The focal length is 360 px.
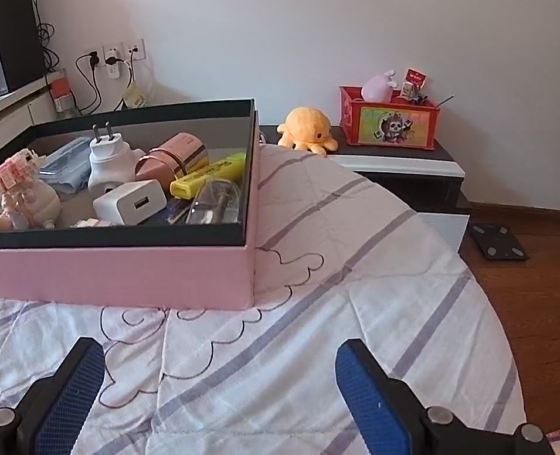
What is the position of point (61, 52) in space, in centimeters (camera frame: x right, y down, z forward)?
(-84.8, -73.9, 114.8)

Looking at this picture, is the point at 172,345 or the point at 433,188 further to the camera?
the point at 433,188

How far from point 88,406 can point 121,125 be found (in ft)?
1.156

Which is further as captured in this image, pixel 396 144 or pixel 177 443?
pixel 396 144

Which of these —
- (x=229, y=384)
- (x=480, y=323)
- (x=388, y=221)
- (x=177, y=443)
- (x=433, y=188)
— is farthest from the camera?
(x=433, y=188)

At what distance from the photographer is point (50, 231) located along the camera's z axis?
0.578 ft

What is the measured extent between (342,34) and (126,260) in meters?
1.279

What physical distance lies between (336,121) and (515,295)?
980 millimetres

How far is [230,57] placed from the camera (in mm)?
1228

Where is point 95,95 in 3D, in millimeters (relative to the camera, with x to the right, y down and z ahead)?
(-719, -552, 1256)

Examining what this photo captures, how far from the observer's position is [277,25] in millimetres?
1166

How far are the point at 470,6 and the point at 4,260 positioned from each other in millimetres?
1590

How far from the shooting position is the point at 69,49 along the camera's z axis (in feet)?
3.767

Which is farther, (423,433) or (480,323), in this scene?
(480,323)

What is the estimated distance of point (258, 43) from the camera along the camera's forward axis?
120.4 centimetres

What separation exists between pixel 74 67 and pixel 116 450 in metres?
1.489

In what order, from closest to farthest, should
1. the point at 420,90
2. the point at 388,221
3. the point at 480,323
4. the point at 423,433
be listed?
the point at 423,433, the point at 480,323, the point at 388,221, the point at 420,90

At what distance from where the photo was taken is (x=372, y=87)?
3.777 ft

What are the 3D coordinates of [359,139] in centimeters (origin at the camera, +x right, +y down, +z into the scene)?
(27.8, -29.8, 119.7)

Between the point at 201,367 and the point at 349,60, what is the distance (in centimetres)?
131.5

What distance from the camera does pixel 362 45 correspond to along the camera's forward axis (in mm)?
1206

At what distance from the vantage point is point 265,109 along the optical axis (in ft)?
4.424

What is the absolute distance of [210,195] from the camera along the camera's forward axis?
8.95 inches
